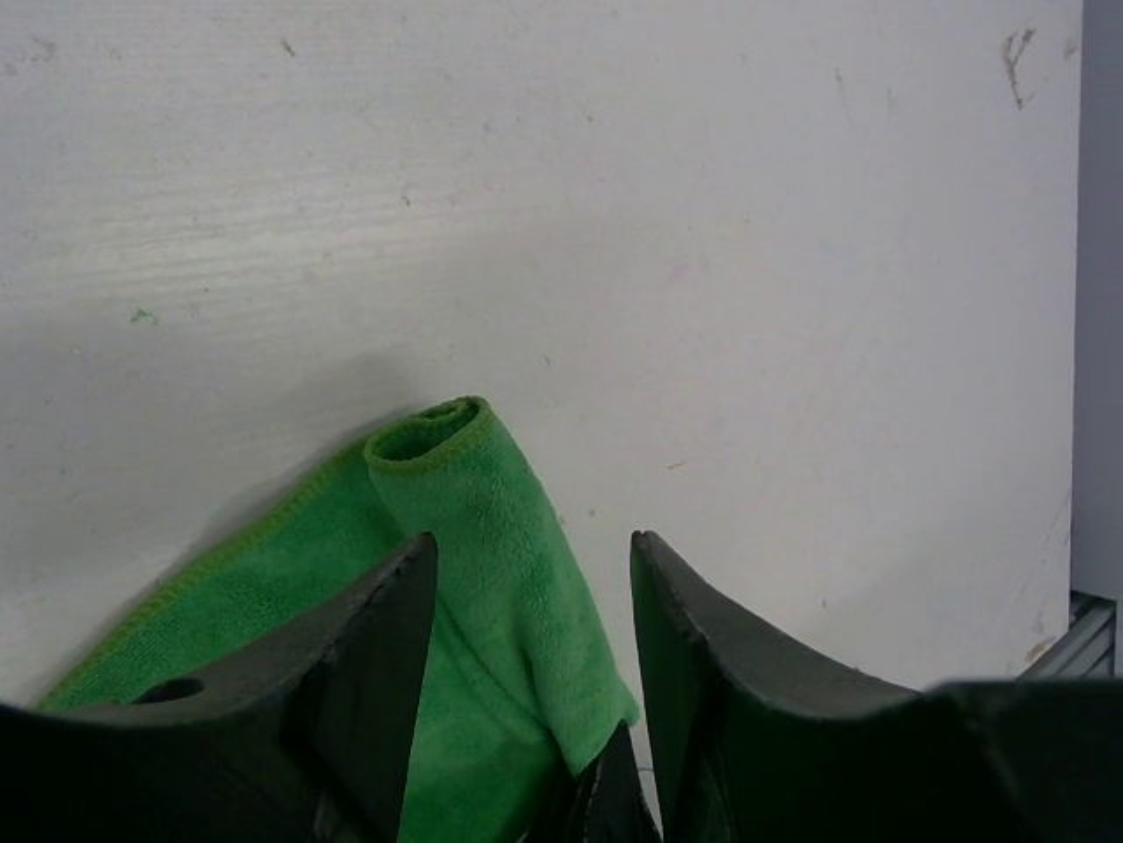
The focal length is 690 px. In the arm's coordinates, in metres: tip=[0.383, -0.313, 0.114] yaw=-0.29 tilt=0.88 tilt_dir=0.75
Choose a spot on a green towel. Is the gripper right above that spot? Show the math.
Green towel: pixel (523, 694)
Where the gripper would land: (441, 494)
Error right in the picture ≈ 0.038 m
Error up in the picture ≈ -0.079 m
Picture right, in the arm's axes = (cos(yaw), sin(yaw)) = (cos(-0.29), sin(-0.29)) = (0.958, -0.286)
Picture up, in the arm's axes = (-sin(yaw), cos(yaw)) = (0.286, 0.958)
Move = error right · picture right + error up · picture up = 0.038 · (0.958, -0.286) + (-0.079) · (0.286, 0.958) = (0.014, -0.087) m
Goal = tip + move = (0.383, -0.313) + (0.014, -0.087) = (0.397, -0.400) m
Length of the move = √(0.014² + (-0.087)²) = 0.088 m
Lined up (within 0.02 m)? 0.088 ≥ 0.02, so no
